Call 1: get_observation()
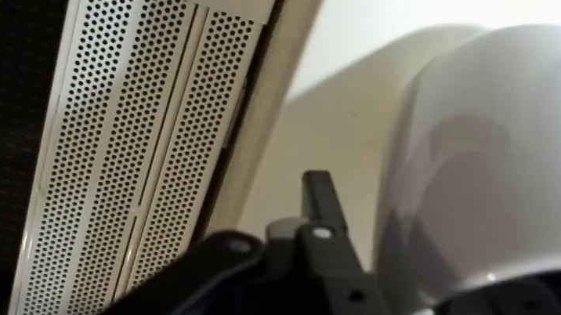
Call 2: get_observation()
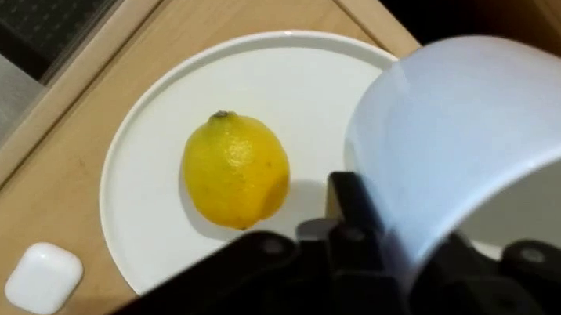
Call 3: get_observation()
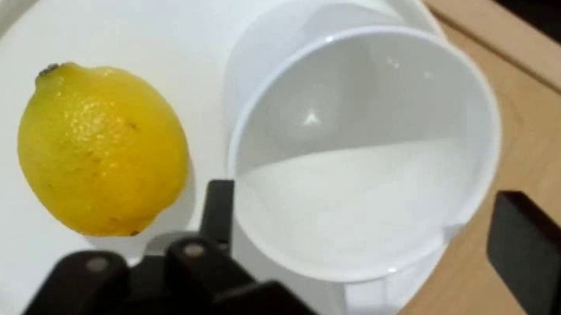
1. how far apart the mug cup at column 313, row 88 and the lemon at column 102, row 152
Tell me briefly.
Roughly 9.8 centimeters in a straight line.
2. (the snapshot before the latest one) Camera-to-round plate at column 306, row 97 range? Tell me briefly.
38.0 centimeters.
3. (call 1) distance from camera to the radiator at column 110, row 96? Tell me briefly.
Approximately 35.7 centimeters.
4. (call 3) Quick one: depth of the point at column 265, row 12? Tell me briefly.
25.4 centimeters.
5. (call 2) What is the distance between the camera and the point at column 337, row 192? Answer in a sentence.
Its depth is about 15.4 centimeters.
